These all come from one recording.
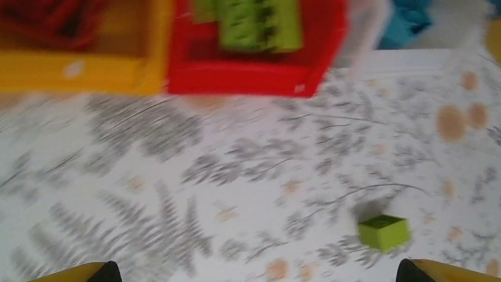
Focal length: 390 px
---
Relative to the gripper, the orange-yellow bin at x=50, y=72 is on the left.
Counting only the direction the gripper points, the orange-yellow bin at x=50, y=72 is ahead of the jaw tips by 0.160 m.
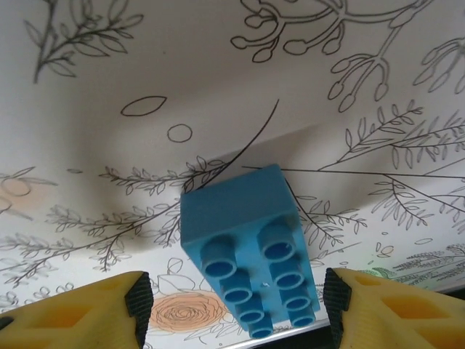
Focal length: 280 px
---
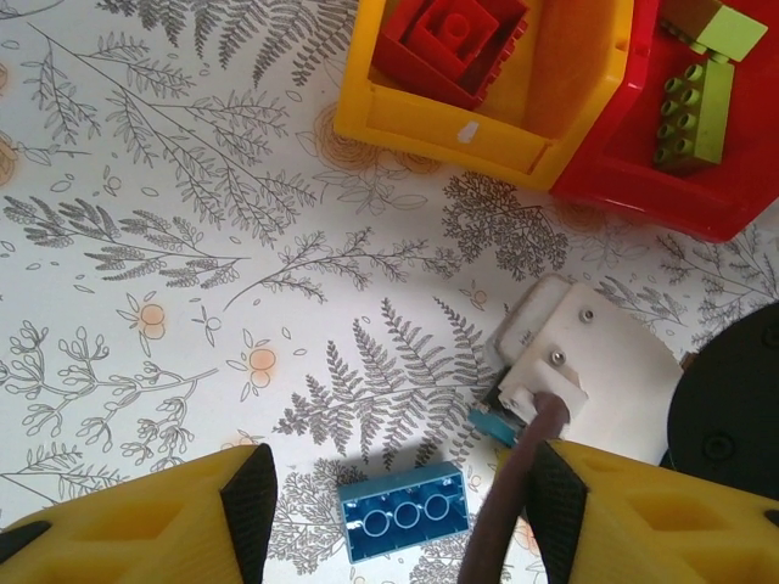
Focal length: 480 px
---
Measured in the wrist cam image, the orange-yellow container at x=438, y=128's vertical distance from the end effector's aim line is 0.043 m up.
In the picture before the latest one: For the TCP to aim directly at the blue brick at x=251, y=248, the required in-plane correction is 0.003 m right and 0.020 m up.
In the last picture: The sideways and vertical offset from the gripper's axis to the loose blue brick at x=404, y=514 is 0.003 m right and 0.134 m down.
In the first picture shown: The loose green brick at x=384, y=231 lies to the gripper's right.
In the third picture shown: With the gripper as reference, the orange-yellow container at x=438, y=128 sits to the right.
